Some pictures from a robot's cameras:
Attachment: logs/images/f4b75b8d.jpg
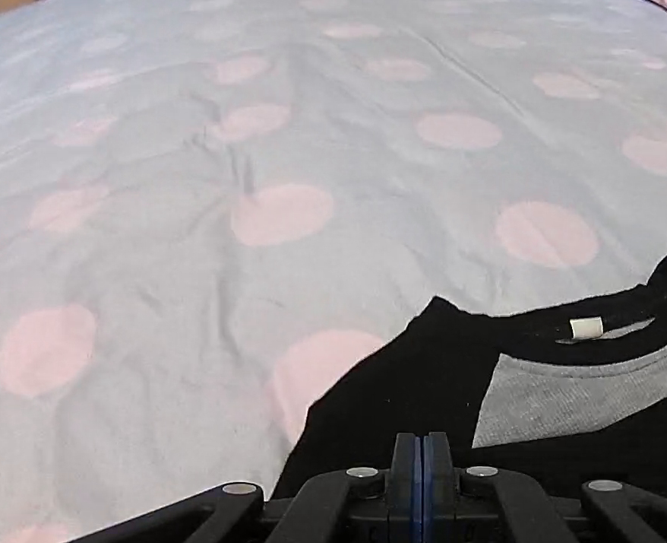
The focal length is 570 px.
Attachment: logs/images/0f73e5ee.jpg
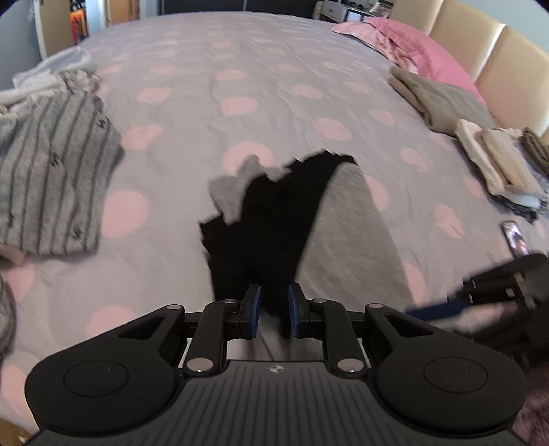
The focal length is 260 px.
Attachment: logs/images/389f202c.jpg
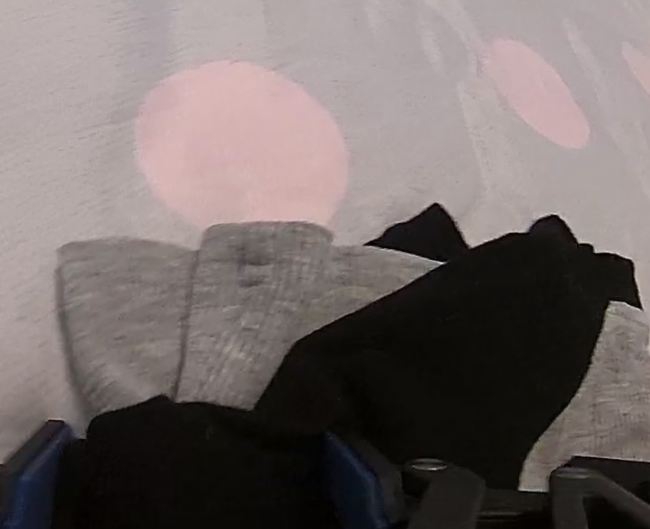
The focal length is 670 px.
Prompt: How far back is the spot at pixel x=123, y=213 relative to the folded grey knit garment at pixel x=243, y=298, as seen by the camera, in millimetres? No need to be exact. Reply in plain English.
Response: by 28 mm

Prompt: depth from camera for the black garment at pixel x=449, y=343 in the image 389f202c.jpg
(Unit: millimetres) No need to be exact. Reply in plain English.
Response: Around 176 mm.

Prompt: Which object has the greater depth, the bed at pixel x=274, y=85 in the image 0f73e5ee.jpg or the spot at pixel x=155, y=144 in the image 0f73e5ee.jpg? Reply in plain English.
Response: The bed at pixel x=274, y=85 in the image 0f73e5ee.jpg, I'd say.

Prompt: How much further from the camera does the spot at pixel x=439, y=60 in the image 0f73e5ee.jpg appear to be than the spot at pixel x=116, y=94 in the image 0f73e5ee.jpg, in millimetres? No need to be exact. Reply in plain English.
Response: Just about 312 mm.

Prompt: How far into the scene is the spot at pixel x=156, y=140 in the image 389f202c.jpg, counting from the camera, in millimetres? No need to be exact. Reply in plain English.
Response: I'd say 202 mm.

